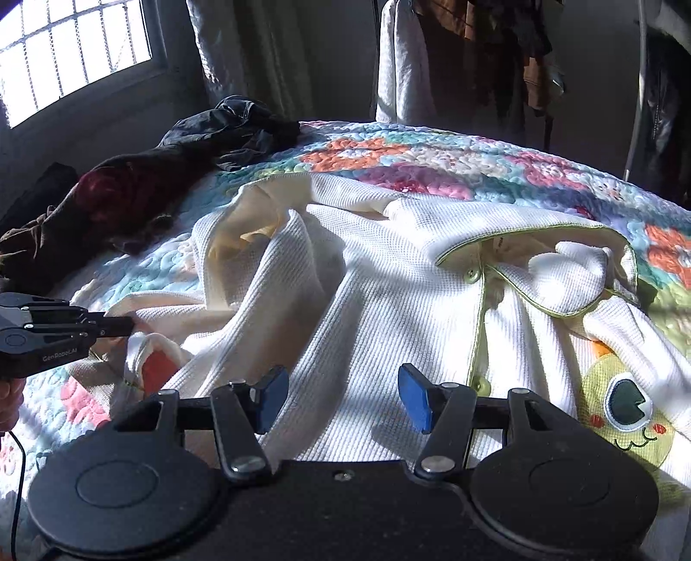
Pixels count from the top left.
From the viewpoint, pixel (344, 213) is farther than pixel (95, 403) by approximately 4 inches.
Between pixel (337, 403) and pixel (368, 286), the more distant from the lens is pixel (368, 286).
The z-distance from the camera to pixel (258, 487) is 2 inches.
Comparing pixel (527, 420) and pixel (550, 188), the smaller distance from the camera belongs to pixel (527, 420).
